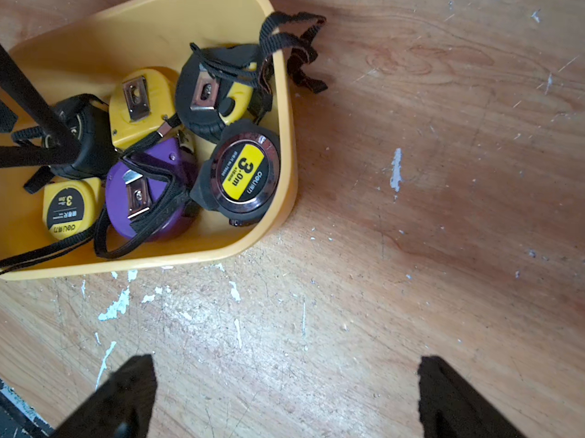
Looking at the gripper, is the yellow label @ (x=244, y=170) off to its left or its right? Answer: left
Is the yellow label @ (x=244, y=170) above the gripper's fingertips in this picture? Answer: yes
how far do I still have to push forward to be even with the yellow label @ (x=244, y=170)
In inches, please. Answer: 4.5
